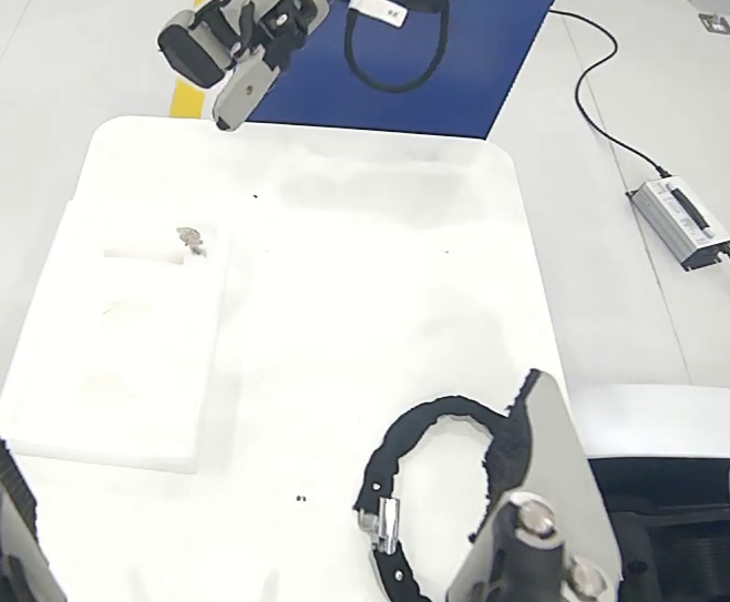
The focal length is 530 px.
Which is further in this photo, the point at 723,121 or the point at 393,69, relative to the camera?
the point at 723,121

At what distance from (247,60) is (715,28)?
9.065ft

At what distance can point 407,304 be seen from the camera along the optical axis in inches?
25.66

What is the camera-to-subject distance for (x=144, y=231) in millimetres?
596

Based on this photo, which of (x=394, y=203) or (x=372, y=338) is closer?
(x=372, y=338)

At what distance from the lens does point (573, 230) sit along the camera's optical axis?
1.683 m

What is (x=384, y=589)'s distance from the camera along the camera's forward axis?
460 mm

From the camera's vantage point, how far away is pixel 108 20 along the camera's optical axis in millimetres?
1820

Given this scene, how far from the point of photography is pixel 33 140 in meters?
1.459

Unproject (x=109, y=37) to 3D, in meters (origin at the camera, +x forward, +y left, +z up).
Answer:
(1.771, 0.883, 0.934)

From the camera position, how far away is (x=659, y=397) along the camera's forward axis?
3.255 ft

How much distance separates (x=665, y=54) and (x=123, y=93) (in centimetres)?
202.7

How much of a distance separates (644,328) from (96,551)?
1465 mm

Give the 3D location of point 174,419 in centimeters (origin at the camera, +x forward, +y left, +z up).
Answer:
(47.6, 17.8, -11.2)

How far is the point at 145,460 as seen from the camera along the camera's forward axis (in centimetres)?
45.2

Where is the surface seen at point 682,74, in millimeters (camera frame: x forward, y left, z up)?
(2241, -1166, 833)

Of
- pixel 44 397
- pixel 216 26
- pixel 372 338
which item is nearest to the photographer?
pixel 216 26

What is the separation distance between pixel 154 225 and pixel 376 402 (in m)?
0.327

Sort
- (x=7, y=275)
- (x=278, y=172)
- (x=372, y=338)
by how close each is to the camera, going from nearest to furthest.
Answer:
(x=372, y=338)
(x=278, y=172)
(x=7, y=275)

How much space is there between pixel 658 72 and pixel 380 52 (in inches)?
72.98

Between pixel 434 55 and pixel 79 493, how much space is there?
70.6cm

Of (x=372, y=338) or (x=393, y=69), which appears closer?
(x=372, y=338)

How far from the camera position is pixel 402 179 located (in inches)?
30.13
